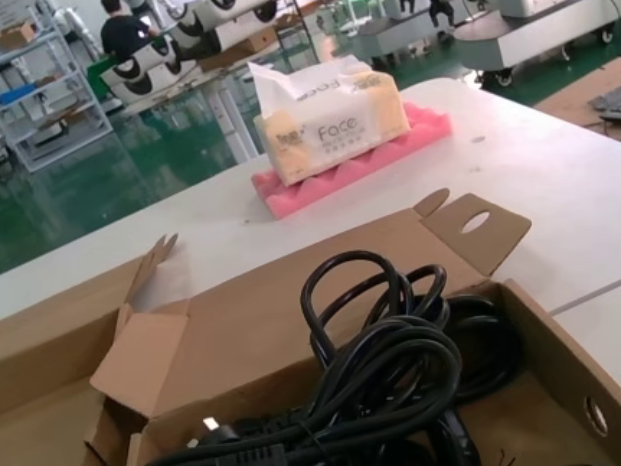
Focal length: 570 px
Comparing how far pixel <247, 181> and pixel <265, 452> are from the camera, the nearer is pixel <265, 452>.
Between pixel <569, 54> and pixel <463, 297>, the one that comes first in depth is pixel <463, 297>.
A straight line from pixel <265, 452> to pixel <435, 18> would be 248.5 cm long.
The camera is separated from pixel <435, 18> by 244.4 cm.
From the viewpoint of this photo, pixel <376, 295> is 38.4 cm away.
